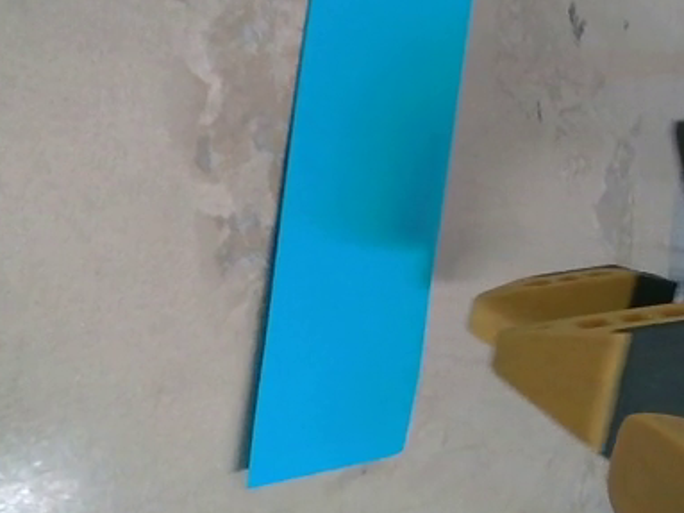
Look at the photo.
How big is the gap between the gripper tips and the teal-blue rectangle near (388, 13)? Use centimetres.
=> Distance is 20.8cm.
